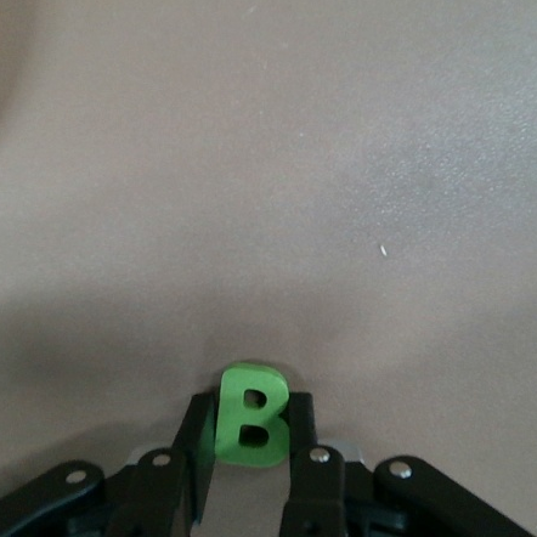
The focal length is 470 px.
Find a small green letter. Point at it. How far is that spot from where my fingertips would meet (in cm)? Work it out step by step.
Where the fingertips would meet: at (251, 418), depth ~ 16.4 cm
Small green letter: at (253, 436), depth ~ 15.7 cm
Ahead = object depth - fingertip depth = 15.7 - 16.4 = -0.7 cm
Right of the fingertips ~ 0.1 cm
Down from the fingertips ~ 0.4 cm
Total distance = sqrt(ahead**2 + right**2 + down**2) = sqrt((-0.7)**2 + 0.1**2 + 0.4**2) = 0.8 cm
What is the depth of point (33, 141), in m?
0.164
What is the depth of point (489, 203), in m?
0.157
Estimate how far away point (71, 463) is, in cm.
11.0
